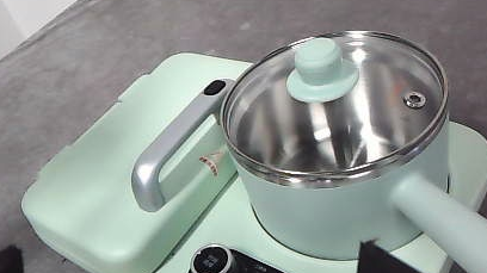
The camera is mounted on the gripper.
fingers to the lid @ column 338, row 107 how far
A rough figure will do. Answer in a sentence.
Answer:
Right now, the lid @ column 338, row 107 is 264 millimetres from the gripper tips.
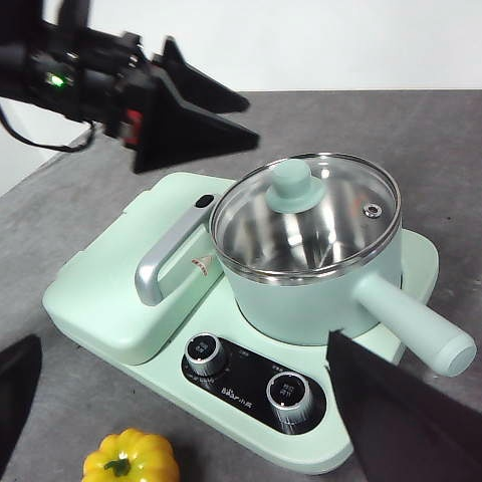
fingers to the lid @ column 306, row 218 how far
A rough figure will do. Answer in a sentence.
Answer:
Right now, the lid @ column 306, row 218 is 263 millimetres from the gripper tips.
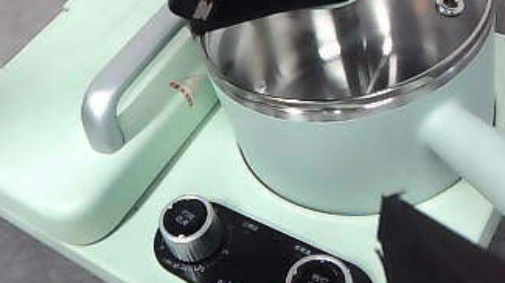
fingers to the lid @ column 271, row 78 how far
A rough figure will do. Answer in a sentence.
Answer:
Right now, the lid @ column 271, row 78 is 273 millimetres from the gripper tips.
